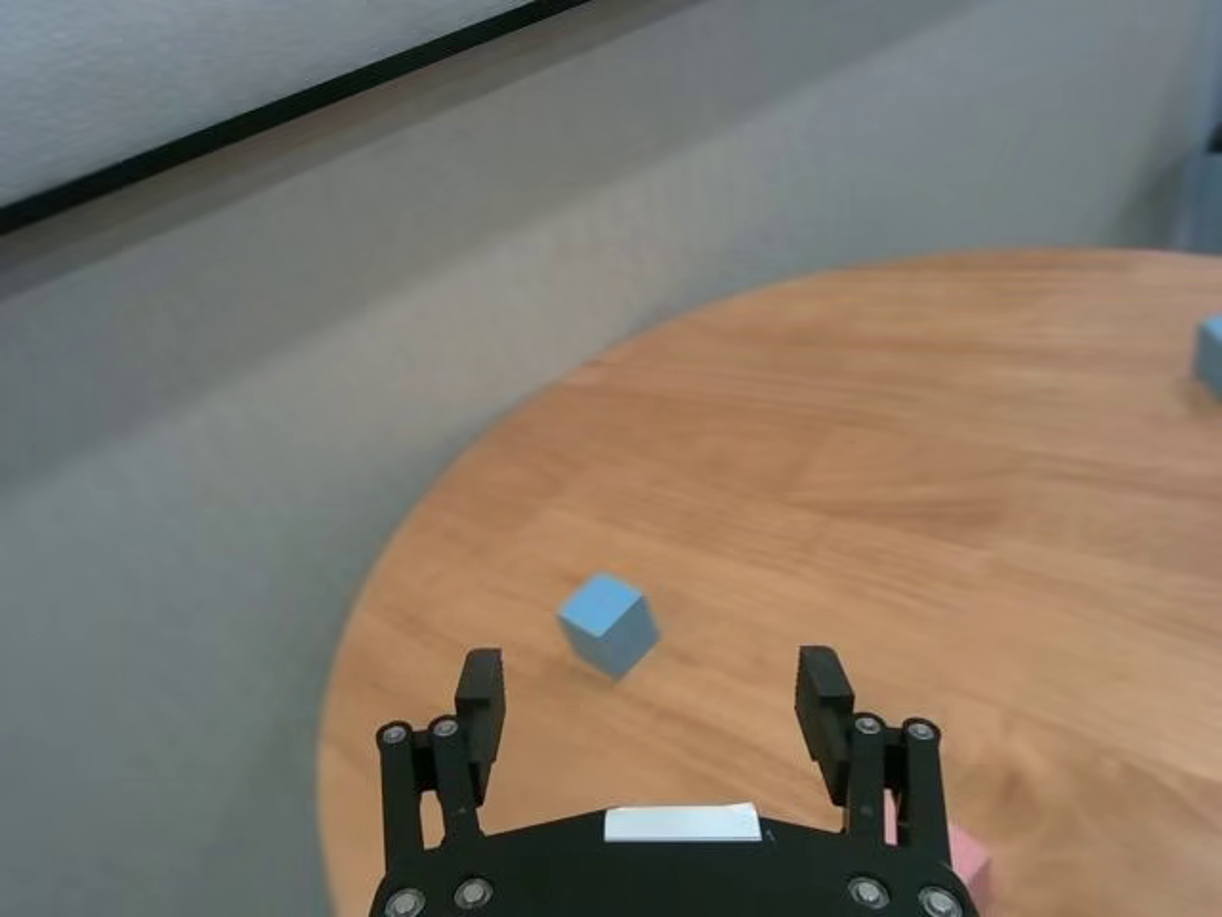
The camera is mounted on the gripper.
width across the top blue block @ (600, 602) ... 2.9 cm.
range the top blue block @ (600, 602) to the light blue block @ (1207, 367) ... 32.5 cm.
